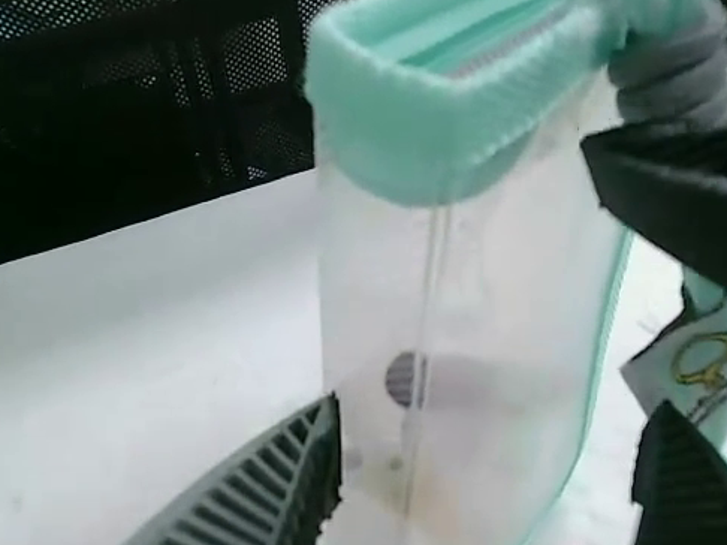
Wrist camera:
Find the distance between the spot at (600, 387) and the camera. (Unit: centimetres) 30.7
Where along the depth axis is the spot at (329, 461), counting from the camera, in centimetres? 12.2
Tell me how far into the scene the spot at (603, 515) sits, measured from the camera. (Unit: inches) 10.3
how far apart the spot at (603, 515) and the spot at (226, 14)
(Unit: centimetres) 37.2
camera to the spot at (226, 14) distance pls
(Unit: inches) 17.7
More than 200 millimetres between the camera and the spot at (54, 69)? Yep
